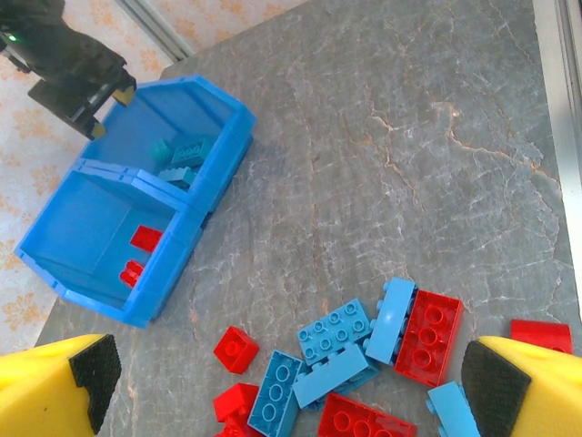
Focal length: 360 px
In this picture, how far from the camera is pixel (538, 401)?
67 mm.
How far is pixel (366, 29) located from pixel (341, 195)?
271 mm.
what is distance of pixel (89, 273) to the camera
560 mm.
